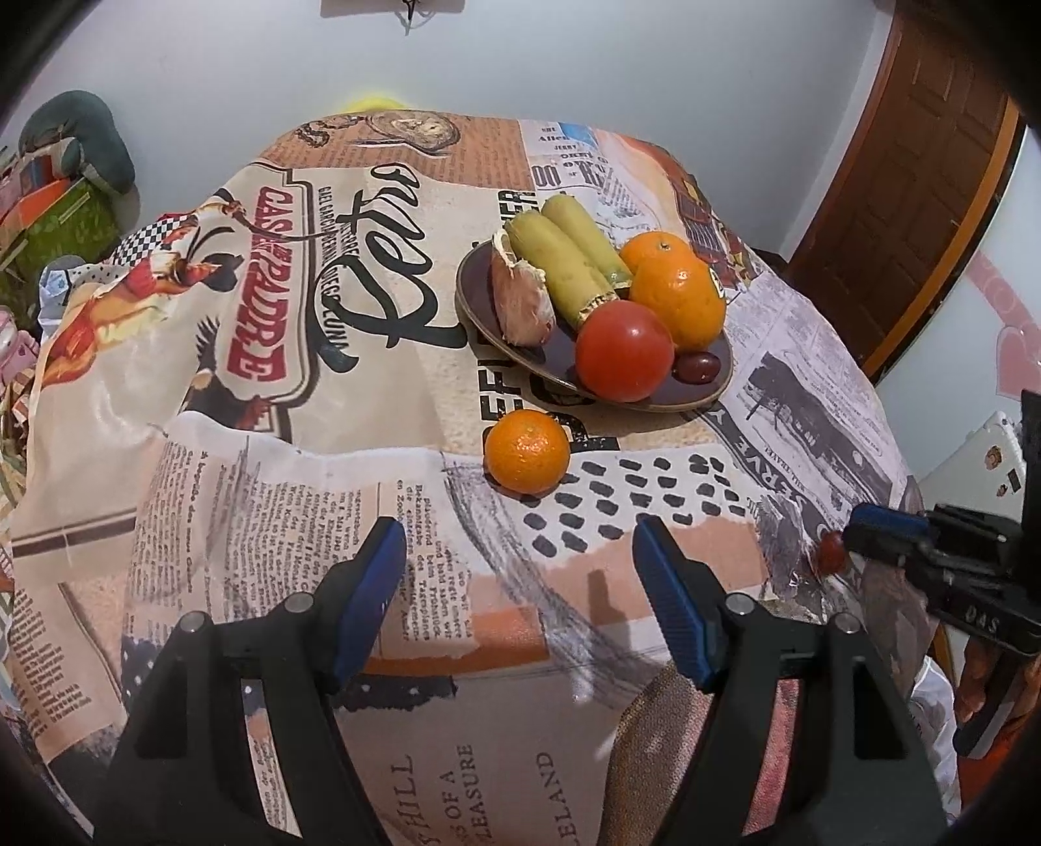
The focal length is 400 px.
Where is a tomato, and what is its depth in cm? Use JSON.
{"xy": [623, 347], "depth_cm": 16.9}
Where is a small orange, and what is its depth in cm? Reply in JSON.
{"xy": [526, 448], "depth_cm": 16.6}
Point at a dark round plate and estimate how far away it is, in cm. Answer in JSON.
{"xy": [699, 395], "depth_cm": 21.8}
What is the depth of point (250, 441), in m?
0.156
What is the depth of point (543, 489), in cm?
17.2
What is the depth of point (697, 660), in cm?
6.1
